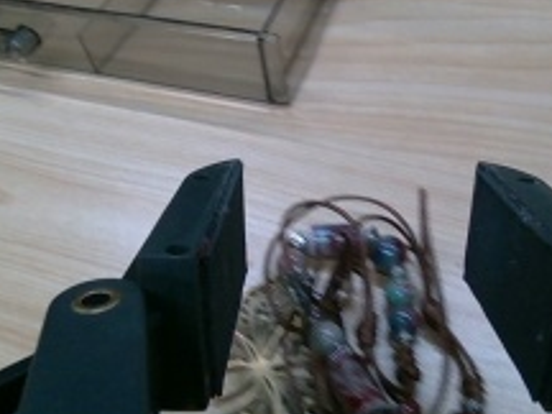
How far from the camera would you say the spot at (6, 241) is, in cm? 17.4cm.
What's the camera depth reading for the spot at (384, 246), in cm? 15.3cm.
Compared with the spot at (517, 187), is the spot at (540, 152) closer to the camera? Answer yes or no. No.
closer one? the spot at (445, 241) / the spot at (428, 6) The spot at (445, 241).
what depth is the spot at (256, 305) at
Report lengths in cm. 14.9cm.
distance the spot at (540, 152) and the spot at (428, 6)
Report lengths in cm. 8.5cm.
